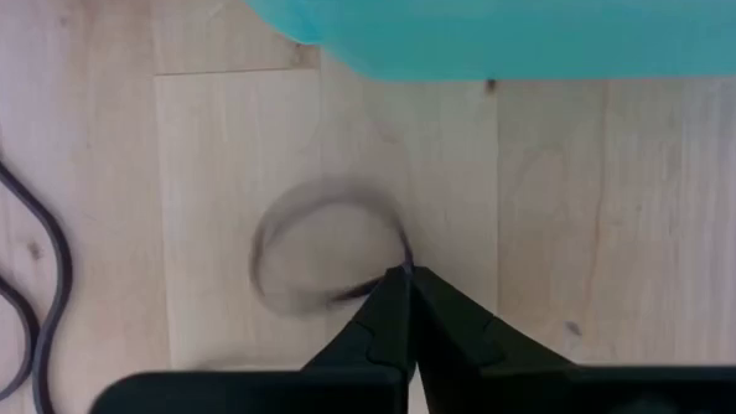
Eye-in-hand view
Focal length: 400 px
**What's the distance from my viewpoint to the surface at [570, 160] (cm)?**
Roughly 9.7 cm.

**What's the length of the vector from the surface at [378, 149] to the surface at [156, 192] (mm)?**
60 mm

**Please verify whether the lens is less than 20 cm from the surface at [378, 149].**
yes

